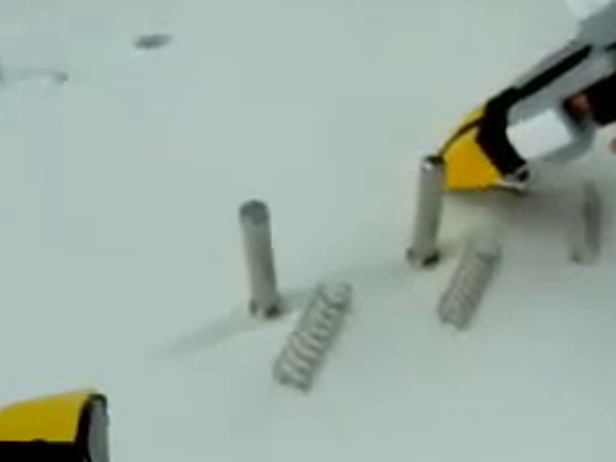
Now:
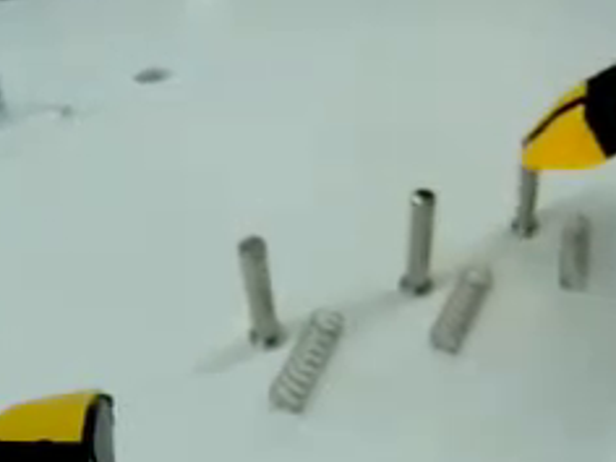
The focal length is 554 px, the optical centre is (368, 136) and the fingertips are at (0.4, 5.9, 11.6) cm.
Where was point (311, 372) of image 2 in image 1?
[317, 347]
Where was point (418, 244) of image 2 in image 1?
[427, 212]
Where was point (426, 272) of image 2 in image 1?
[434, 242]
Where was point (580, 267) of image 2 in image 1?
[591, 241]
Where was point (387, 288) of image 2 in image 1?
[395, 257]
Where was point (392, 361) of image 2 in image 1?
[399, 335]
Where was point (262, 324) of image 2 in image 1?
[262, 295]
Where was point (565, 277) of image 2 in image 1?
[575, 252]
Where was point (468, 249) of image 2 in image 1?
[477, 219]
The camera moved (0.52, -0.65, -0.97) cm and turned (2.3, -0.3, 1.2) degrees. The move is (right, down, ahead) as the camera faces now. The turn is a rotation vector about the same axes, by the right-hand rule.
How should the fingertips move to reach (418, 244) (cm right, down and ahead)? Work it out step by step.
In image 1: (427, 212)
Lens distortion: small
With the camera's turn undone = (427, 212) rotated by (-2.3, 0.3, -1.2) degrees = (432, 234)
Parallax in x = 432 - 418 = 14 px
Pixels from centre = 432 - 368 = 64 px
Depth = (focal length · move right - pixels from centre · move ahead) / parallax = (554 · 0.52 - 64 · (-0.97)) / 14 = (288.08 - (-62.08)) / 14 = 350.16 / 14 = 25.0 cm
Right of the camera = (x - centre x) · depth / focal length = (418 - 368) · 25.0 / 554 = 2.3 cm
Down from the camera = (y - centre y) · depth / focal length = (244 - 136) · 25.0 / 554 = 4.9 cm
Offset = (right, down, depth) - fingertips = (2.3, 4.9, 25.0) - (0.4, 5.9, 11.6) = (1.9, -1.0, 13.4) cm
Would closing now pinch that exact spot? no
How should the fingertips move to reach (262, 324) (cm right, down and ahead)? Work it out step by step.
In image 1: (262, 295)
Lens distortion: small
With the camera's turn undone = (262, 295) rotated by (-2.3, 0.3, -1.2) degrees = (267, 321)
Parallax in x = 267 - 262 = 5 px, too small to triangulate
Depth ≈ 23.5 cm
Right of the camera ≈ -4.8 cm
Down from the camera ≈ 8.5 cm
Offset = (right, down, depth) - fingertips = (-4.8, 8.5, 23.5) - (0.4, 5.9, 11.6) = (-5.2, 2.6, 11.9) cm
Would closing now pinch that exact spot? no
